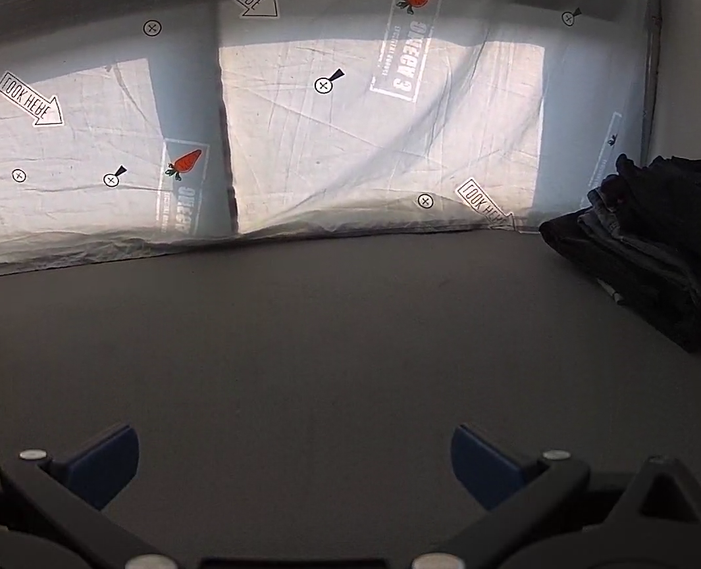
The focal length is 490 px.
depth from camera for the point at 523,429 Answer: about 19.1 inches
How much distance separates the camera from the point at 447,15? Answer: about 28.7 inches
Distance between the point at 254,319 and the point at 421,177 please Answer: about 17.0 inches
How do the point at 443,558 and the point at 421,177 compare, which is closer to the camera? Answer: the point at 443,558
Is it the point at 254,319 or the point at 172,384 that's closer to the camera? Answer: the point at 172,384
How far away does the point at 109,23 sit from the point where this was shot? Answer: about 25.4 inches
Checking: how far is the point at 523,429 from the point at 109,23? Answer: about 32.5 inches
